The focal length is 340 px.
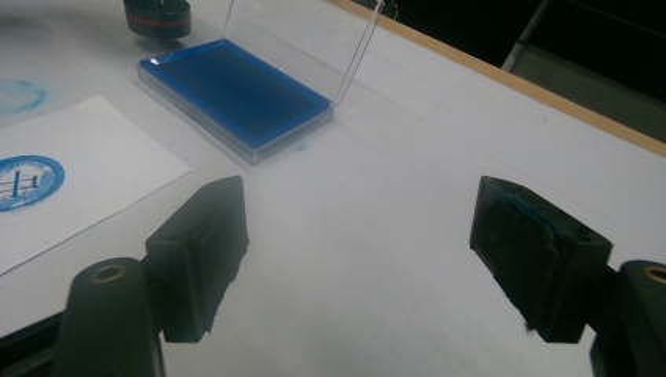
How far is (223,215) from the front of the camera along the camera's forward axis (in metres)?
0.08

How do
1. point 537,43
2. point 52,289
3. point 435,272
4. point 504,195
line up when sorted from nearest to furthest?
point 504,195 → point 52,289 → point 435,272 → point 537,43

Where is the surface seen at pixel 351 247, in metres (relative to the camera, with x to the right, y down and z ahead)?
(0.011, 0.034, 0.198)

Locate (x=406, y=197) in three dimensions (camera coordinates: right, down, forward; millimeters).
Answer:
(51, 6, 236)

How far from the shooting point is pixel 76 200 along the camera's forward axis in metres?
0.19

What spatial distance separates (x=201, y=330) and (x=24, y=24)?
0.38 metres

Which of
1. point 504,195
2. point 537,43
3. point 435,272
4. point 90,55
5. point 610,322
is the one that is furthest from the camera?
point 537,43

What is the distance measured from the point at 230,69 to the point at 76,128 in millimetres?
118

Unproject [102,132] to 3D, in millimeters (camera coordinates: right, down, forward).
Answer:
(-153, -37, 227)

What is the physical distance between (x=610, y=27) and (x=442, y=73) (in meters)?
1.33

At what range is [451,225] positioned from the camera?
224 mm

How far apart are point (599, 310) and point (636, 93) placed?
67.32 inches

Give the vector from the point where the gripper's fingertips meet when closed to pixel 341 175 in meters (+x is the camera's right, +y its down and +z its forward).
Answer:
(-0.002, -0.016, 0.127)

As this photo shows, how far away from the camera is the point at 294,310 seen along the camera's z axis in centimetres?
16.7

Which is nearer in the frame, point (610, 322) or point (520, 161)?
point (610, 322)

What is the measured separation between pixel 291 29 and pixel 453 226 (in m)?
0.21

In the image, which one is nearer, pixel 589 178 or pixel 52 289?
pixel 52 289

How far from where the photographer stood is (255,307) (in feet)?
0.54

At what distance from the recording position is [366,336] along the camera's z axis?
0.16 m

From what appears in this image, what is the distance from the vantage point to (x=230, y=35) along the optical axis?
1.018ft

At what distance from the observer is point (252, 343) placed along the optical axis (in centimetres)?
15.3

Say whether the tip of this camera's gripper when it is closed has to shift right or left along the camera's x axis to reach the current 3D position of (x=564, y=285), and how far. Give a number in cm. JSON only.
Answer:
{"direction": "right", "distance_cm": 3.8}

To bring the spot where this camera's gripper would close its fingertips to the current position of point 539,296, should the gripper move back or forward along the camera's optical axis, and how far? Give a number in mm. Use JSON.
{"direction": "back", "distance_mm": 38}

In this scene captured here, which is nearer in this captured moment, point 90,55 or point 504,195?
point 504,195

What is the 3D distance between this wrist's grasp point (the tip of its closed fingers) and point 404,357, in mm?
91

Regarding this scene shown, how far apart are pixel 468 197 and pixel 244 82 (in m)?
0.19

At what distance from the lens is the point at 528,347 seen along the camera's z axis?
174mm
